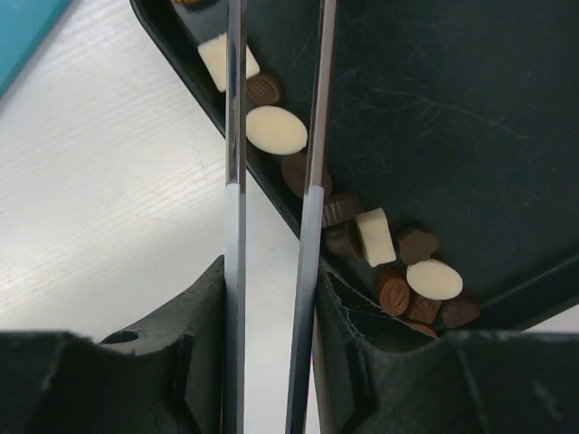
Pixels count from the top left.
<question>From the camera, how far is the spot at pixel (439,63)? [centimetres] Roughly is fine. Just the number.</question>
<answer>24</answer>
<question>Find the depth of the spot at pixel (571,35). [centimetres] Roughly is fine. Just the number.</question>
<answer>24</answer>
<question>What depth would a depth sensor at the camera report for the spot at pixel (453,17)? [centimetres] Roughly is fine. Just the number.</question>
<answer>23</answer>
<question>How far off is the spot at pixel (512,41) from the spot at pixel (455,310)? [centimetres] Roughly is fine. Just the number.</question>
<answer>18</answer>
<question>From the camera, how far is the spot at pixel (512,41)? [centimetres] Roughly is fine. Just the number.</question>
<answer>24</answer>
